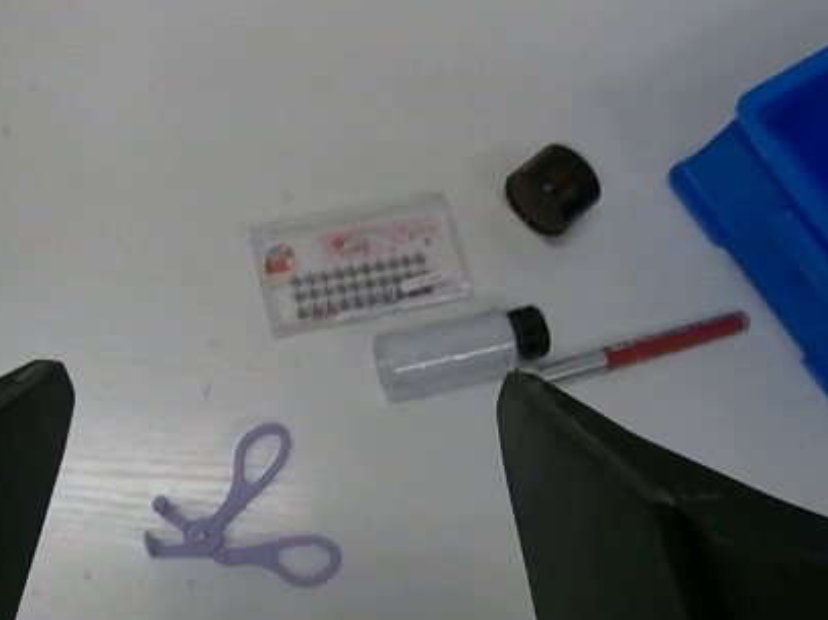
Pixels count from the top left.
To grasp the white red-printed card at (363, 273), what opening width is needed?
=> 2.6 inches
What is the distance between the white red-printed card at (363, 273) and the blue tray at (800, 267), measured point to point?
=> 9.4 inches
Let me know the length of the white red-printed card at (363, 273).
=> 4.7 inches
